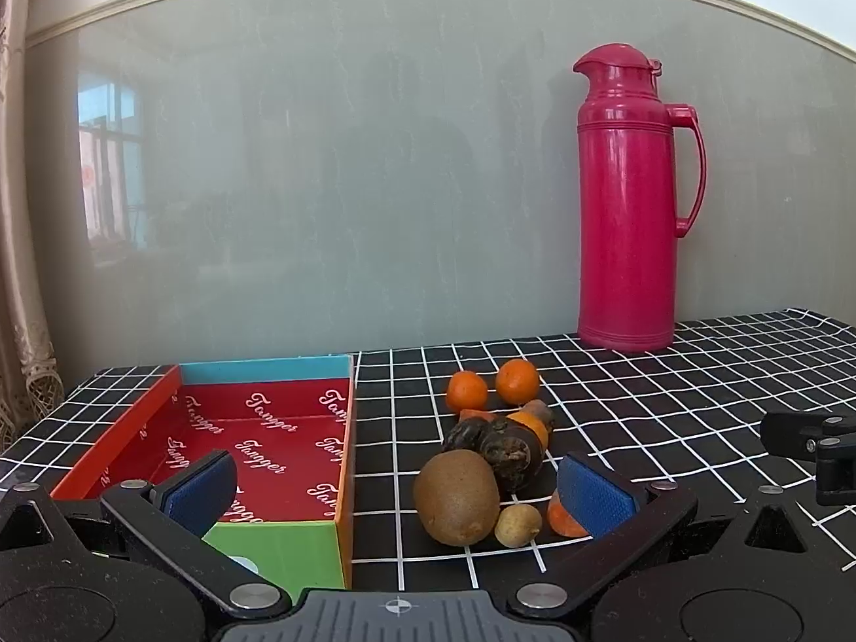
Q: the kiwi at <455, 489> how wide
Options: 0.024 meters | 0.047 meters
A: 0.047 meters
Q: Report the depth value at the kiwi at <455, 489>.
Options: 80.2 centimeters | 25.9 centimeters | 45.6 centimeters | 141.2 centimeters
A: 25.9 centimeters
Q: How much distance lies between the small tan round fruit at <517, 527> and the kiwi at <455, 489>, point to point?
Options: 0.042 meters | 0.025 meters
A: 0.042 meters
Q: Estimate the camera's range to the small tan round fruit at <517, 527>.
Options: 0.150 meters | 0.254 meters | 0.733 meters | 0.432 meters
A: 0.254 meters
